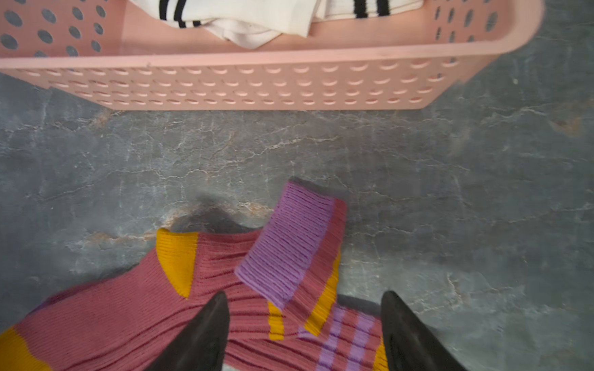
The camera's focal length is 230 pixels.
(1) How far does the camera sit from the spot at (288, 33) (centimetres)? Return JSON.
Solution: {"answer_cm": 16.9}
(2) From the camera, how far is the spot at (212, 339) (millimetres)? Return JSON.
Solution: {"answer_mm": 84}
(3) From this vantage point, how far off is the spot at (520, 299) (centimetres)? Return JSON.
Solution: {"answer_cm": 15.6}
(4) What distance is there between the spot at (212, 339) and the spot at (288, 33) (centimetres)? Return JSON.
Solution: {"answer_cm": 18.1}
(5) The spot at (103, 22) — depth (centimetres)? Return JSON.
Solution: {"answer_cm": 19.3}
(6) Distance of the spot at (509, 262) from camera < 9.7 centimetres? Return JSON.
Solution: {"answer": false}
